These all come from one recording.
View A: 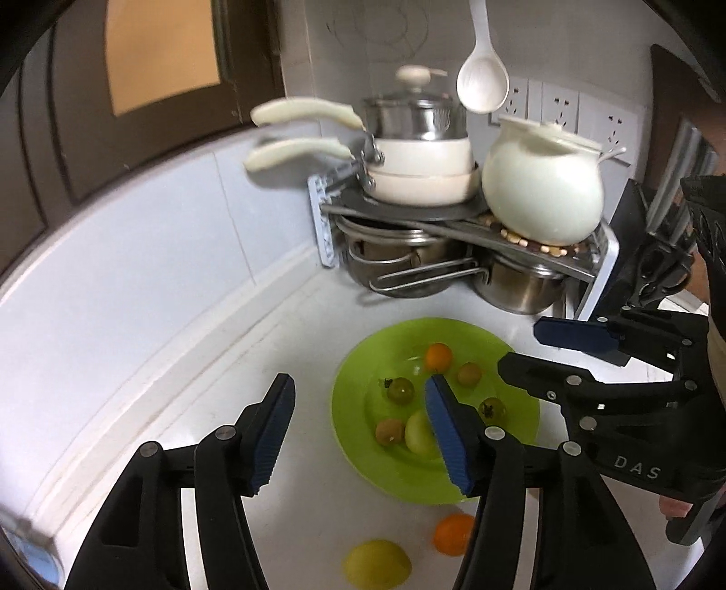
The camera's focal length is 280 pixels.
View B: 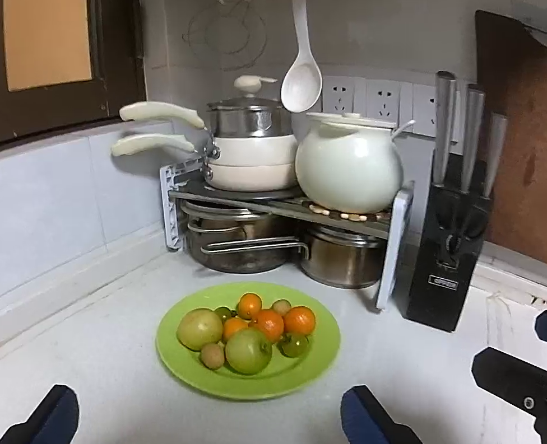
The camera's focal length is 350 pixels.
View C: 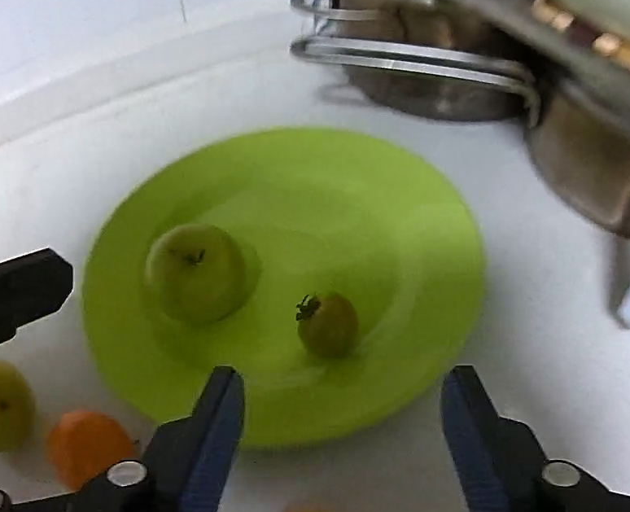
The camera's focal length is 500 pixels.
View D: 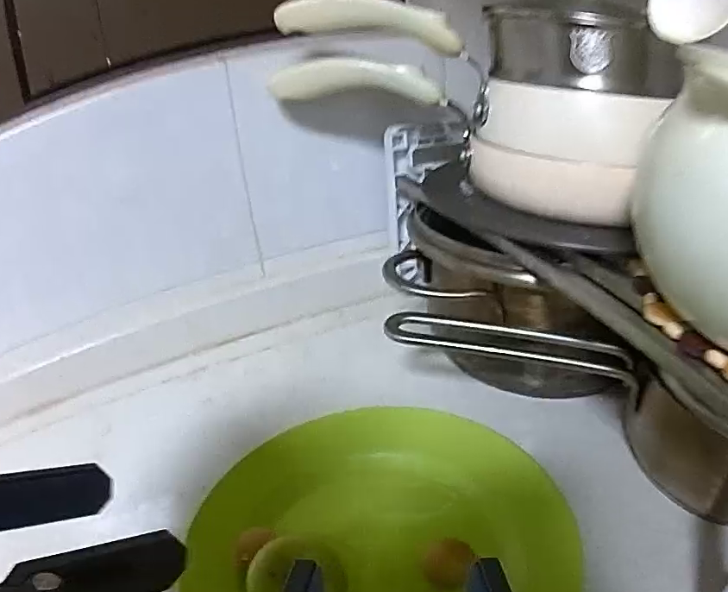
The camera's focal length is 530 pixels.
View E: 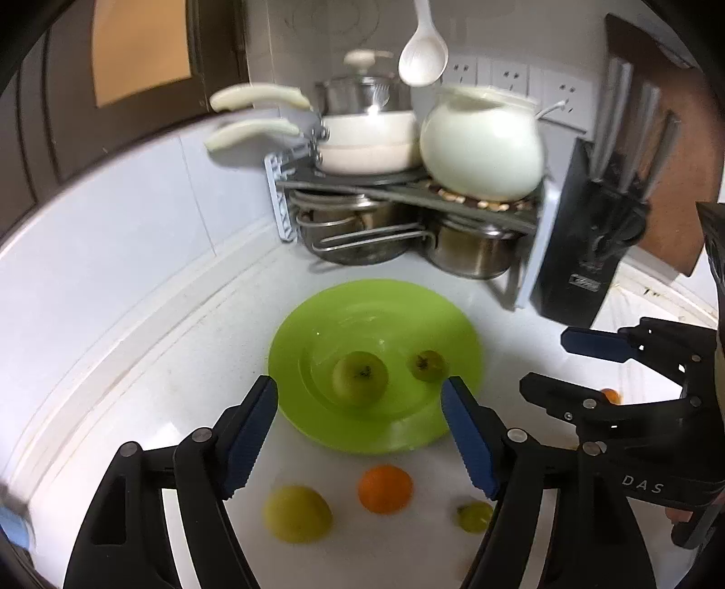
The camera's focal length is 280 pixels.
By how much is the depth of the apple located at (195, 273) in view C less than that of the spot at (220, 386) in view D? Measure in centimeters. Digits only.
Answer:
20.0
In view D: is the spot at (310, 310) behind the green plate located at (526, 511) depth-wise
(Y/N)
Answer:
Y
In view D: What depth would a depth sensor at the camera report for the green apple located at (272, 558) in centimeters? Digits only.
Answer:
22.2
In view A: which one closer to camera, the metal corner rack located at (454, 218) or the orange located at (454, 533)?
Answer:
orange
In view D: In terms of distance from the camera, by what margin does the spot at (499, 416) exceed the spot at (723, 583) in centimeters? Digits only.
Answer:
14.4
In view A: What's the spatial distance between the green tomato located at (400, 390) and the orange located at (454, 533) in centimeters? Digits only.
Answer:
15.3
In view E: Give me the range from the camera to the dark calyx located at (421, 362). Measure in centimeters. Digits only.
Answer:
25.3
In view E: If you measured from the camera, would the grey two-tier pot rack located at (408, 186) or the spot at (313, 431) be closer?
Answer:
spot at (313, 431)
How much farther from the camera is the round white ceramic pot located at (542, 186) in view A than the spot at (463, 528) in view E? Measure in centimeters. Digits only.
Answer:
5.8
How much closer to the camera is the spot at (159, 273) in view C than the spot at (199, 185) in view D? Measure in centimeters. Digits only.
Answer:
20.0
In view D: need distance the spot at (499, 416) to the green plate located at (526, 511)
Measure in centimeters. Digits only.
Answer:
9.9
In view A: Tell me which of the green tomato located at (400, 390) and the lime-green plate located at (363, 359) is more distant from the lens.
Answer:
lime-green plate
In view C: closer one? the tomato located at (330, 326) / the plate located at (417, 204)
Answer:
tomato
